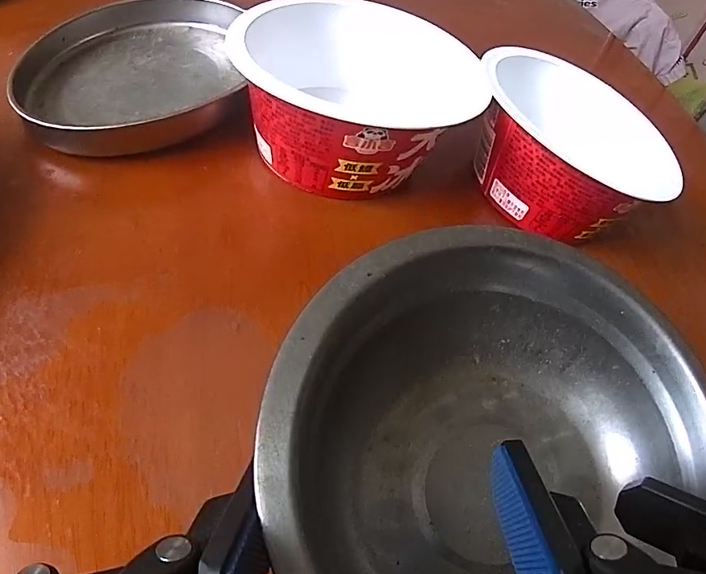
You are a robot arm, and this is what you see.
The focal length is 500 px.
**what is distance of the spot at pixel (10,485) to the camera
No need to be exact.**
112 millimetres.

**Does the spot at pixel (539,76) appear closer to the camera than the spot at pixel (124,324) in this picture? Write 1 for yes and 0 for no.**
0

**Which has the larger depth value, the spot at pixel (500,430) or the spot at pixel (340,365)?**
The spot at pixel (500,430) lies farther out.

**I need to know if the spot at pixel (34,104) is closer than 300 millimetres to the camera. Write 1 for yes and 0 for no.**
1

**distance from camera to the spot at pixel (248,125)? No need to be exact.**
Looks like 219 millimetres.

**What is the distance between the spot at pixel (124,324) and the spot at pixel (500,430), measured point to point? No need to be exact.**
approx 128 millimetres

